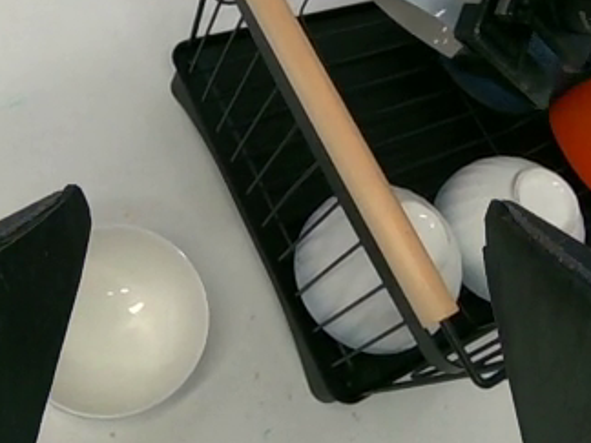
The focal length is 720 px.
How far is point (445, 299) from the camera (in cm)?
32.5
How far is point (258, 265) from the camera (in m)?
0.547
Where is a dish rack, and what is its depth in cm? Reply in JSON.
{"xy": [312, 99], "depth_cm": 35.8}
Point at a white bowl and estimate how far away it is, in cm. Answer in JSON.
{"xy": [135, 339], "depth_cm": 46.9}
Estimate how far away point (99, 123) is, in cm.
55.7
